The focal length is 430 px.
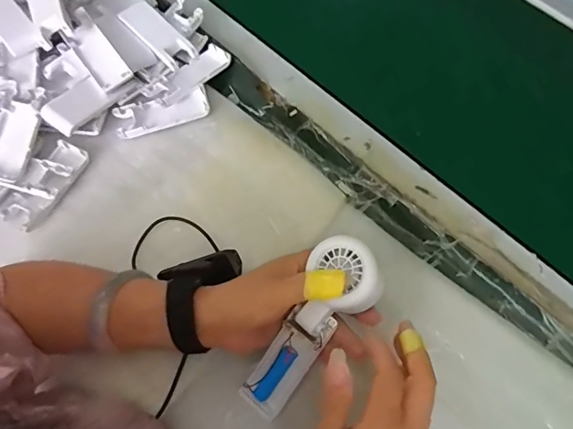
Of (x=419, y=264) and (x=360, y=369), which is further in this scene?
(x=419, y=264)

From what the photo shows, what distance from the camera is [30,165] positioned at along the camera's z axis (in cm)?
49.2

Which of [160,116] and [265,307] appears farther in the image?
[160,116]

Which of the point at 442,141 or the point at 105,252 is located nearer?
the point at 105,252

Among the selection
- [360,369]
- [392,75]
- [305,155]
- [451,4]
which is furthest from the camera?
[392,75]

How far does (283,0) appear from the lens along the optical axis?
2.692 feet

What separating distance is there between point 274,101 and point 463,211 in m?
0.252

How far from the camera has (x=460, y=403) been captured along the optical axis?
37.1 centimetres

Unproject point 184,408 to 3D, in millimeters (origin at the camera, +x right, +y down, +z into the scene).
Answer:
(-90, 175, 392)

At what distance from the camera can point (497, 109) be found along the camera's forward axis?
2.551 feet

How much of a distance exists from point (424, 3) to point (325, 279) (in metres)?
0.628

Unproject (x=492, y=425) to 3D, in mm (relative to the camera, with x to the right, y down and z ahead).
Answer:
(186, 191, 363)

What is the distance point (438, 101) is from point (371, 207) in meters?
0.451

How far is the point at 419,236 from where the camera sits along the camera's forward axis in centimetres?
44.8

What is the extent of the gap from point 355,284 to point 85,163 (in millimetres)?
336

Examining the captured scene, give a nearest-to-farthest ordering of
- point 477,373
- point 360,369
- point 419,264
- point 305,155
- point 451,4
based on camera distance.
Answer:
point 360,369 → point 477,373 → point 419,264 → point 305,155 → point 451,4

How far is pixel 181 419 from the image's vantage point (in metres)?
0.389

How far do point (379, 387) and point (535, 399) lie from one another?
0.638 feet

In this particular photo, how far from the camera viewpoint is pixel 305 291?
0.318 m

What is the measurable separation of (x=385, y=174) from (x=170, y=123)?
251 mm

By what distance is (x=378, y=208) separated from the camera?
462 mm

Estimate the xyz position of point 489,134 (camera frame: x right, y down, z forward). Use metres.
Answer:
(0.386, -0.151, 0.795)

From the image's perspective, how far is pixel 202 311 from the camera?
0.342 meters
